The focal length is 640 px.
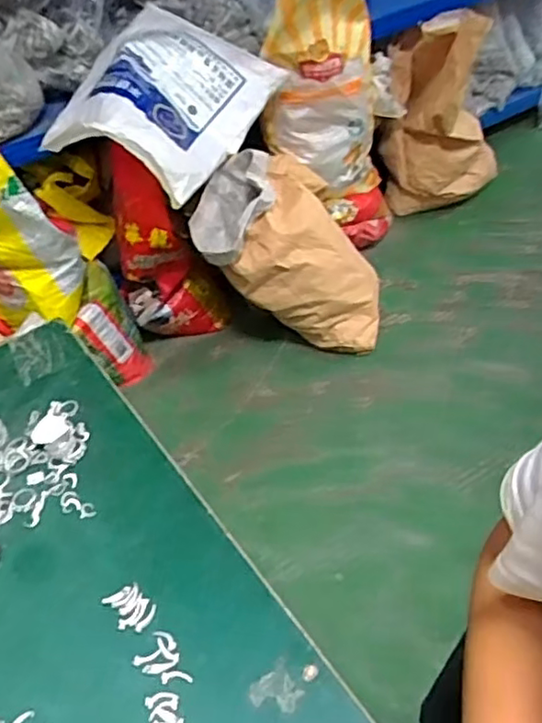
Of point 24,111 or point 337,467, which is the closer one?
point 337,467

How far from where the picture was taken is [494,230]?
202.8 cm

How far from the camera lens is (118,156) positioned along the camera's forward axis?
1496 mm

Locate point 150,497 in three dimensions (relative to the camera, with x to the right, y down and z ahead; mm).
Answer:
(-100, 112, 526)

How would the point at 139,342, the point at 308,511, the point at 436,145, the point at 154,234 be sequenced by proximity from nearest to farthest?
the point at 308,511
the point at 154,234
the point at 139,342
the point at 436,145

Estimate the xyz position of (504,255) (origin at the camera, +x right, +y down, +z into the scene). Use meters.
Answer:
(0.705, -0.318, 1.932)

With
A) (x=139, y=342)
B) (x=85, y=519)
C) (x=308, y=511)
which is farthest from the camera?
(x=139, y=342)

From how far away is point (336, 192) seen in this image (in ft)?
6.371

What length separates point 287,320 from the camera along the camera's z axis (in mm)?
1690

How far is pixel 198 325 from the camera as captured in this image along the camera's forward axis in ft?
5.978

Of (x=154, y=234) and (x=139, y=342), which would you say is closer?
(x=154, y=234)

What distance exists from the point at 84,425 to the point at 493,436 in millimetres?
1071

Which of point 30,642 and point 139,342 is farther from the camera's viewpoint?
point 139,342

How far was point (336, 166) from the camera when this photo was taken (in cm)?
190.5

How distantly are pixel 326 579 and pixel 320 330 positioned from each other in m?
0.676

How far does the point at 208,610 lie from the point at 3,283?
1.203m

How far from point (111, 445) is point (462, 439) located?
40.86 inches

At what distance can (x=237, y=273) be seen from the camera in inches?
61.71

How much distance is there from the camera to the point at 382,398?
156.4 centimetres

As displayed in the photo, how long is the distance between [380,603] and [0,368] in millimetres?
829

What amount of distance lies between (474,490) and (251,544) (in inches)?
18.82

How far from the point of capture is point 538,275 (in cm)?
186.0

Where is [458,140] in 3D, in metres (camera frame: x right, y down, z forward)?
(0.582, -0.686, 1.996)
